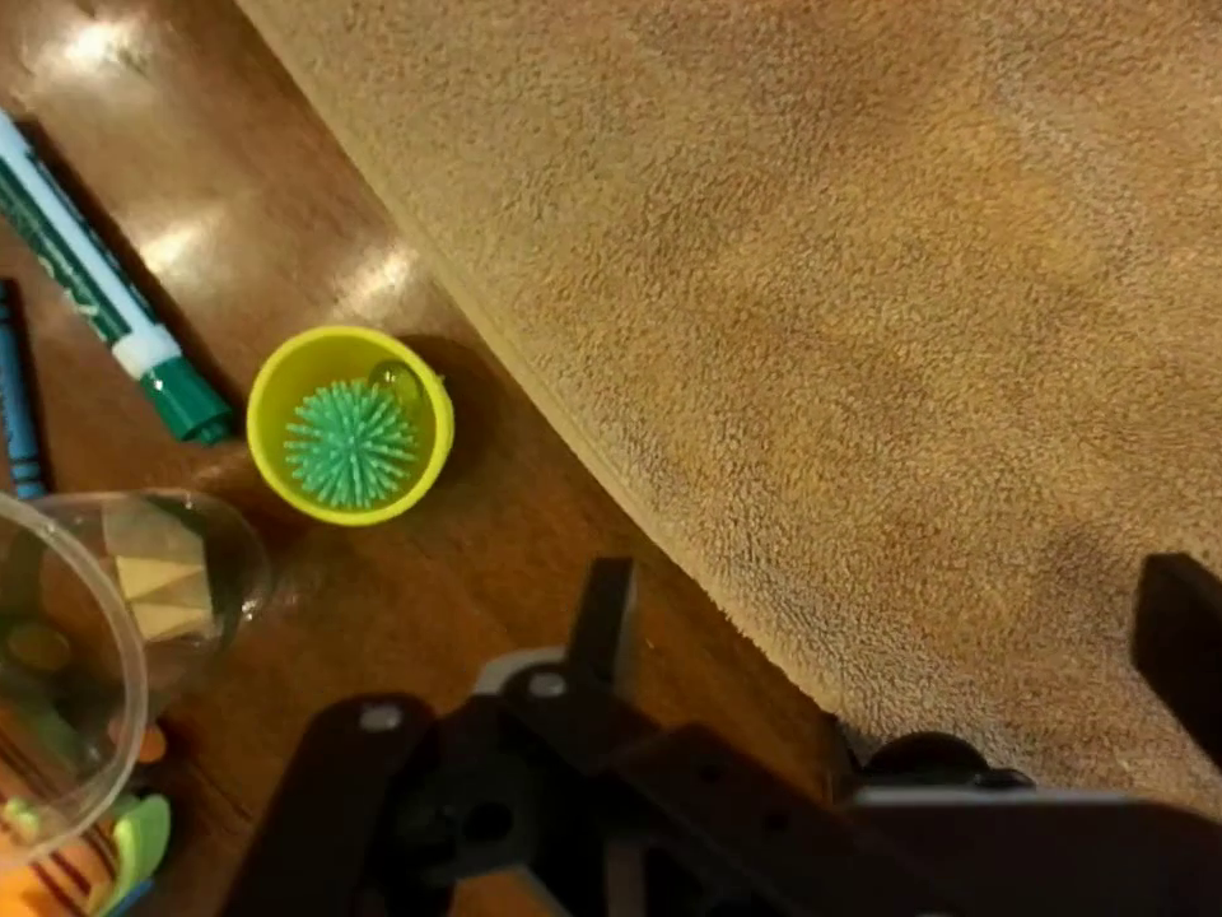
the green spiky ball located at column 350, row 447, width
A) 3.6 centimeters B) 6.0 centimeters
A

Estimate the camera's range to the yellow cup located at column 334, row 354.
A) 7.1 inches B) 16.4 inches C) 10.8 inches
C

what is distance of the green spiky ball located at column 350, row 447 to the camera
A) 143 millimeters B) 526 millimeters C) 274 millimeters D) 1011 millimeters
C

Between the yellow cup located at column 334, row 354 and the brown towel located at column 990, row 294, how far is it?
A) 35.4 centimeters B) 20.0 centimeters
B

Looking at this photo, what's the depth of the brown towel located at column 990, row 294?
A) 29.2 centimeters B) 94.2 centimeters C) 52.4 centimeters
A

